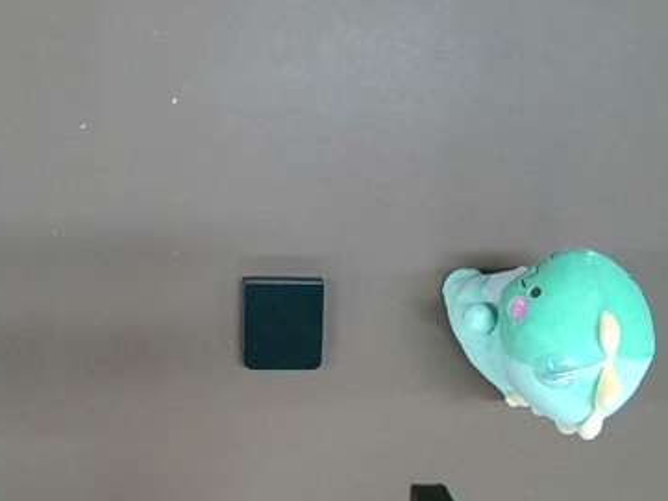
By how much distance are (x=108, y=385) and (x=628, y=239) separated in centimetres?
49.3

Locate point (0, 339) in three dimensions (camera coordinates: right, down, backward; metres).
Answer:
(-0.304, 0.081, -0.623)

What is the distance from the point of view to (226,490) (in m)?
0.675

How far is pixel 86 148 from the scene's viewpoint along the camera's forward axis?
607 mm

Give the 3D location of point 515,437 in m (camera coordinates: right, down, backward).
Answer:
(0.168, 0.176, -0.702)

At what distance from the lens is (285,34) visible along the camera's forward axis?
614 mm

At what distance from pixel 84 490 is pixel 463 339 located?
14.87 inches

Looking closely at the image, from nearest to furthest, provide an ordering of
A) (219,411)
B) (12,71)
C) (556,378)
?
(556,378)
(12,71)
(219,411)

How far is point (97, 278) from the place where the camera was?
2.056 ft

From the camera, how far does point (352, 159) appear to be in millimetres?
639

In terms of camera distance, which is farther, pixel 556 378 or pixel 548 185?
pixel 548 185

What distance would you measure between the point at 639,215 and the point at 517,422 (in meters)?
0.220

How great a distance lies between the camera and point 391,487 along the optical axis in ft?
2.279

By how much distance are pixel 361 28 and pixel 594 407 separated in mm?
353

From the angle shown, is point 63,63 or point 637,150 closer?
point 63,63

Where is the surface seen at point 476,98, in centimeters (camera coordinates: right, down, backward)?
(12.3, -13.4, -64.5)

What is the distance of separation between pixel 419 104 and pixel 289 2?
0.143m

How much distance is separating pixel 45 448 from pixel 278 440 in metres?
0.219

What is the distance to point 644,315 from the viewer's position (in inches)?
20.11

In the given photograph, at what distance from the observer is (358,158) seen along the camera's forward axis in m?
0.640

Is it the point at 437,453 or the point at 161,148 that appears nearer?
the point at 161,148

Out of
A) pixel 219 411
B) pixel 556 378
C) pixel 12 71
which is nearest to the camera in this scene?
pixel 556 378

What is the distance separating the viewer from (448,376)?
0.684 m
